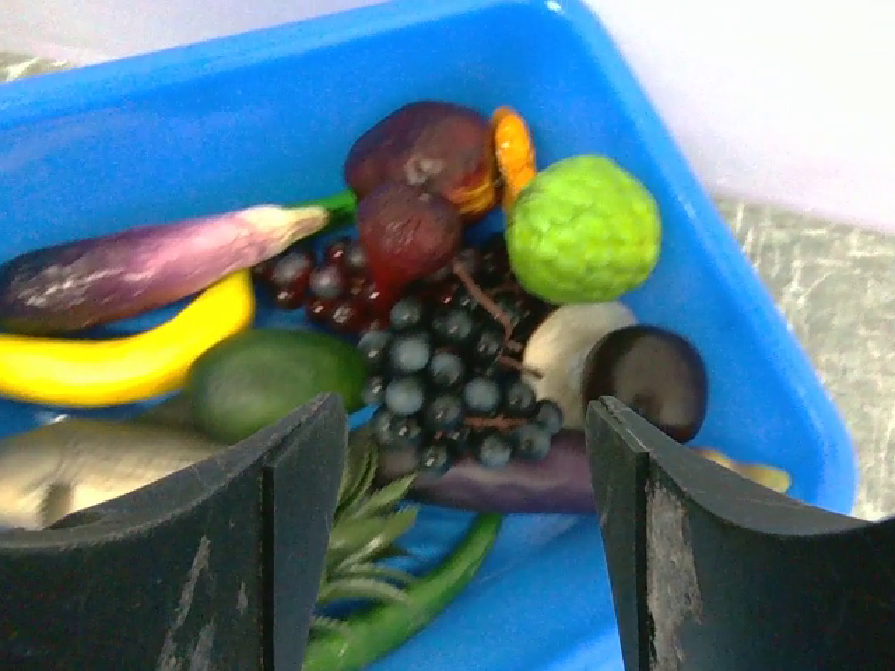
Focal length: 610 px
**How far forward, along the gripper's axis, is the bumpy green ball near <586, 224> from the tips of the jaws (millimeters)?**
130

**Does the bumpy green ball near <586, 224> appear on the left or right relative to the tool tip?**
right

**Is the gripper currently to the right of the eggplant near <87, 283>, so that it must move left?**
yes

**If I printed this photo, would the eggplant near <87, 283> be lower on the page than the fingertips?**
no

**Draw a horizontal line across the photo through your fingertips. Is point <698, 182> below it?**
no

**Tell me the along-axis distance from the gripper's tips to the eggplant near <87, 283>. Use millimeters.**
123

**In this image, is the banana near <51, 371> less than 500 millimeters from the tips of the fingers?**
yes

